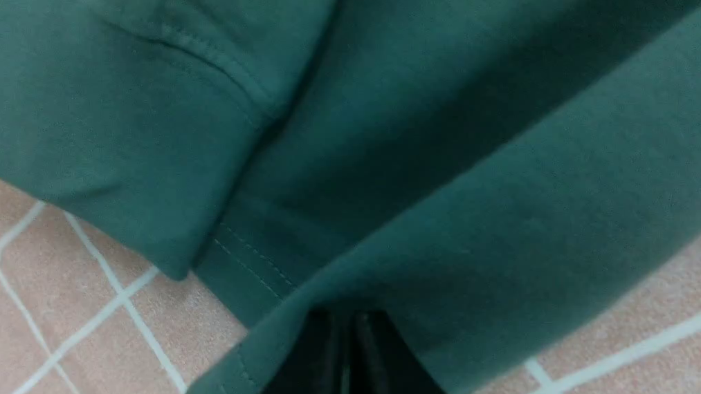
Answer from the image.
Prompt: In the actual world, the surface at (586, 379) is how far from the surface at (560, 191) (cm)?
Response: approx. 4.8 cm

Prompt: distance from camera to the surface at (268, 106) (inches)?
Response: approx. 5.1 in

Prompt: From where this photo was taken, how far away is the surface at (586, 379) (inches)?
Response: approx. 5.2 in

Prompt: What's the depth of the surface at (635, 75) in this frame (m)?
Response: approx. 0.101 m

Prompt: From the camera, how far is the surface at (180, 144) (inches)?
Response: approx. 5.4 in

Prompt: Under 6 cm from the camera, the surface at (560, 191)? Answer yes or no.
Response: no

